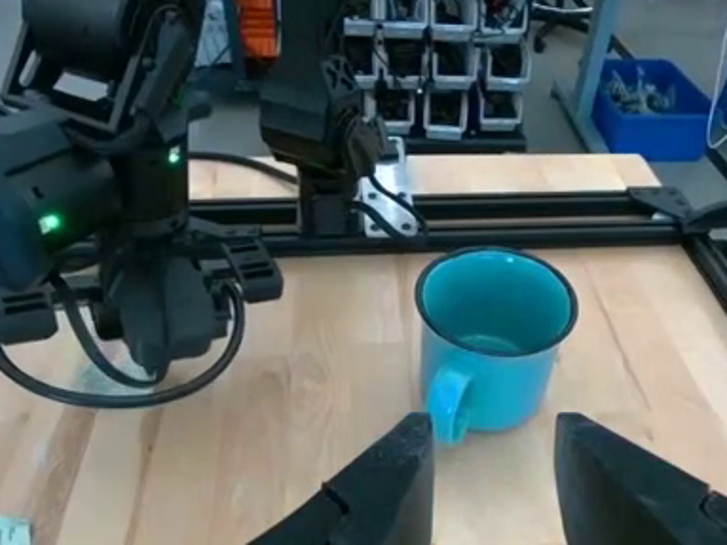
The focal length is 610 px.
Operator: Does the teal mug at (494, 297) appear on the left or right relative to the tool tip? Reply in plain English.
Robot: I'm going with right.
Operator: How far must you still advance to be level with the teal mug at (494, 297)? (in inches) Reply in plain English.
Robot: Roughly 13.8 in.
